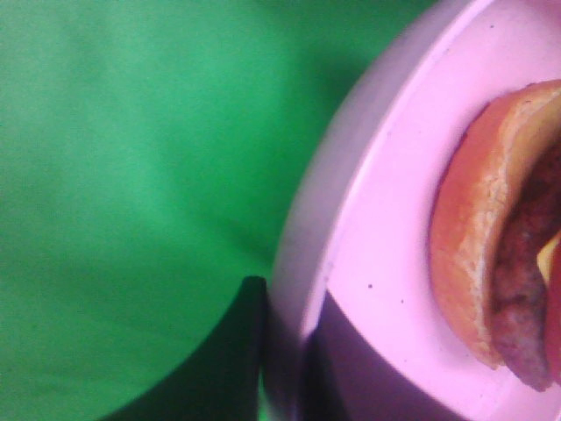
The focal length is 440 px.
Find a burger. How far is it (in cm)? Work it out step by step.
Position in the image: (491, 254)
Edge pixels: (494, 99), (494, 367)
Apparent size = 367 - 99 = 268 px
True size: about 9.0 cm
Distance = focal length * true size / apparent size = 440 * 9.0 / 268 = 14.8 cm
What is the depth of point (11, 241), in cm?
16.2
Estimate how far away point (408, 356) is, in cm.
15.7
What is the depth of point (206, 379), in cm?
7.0
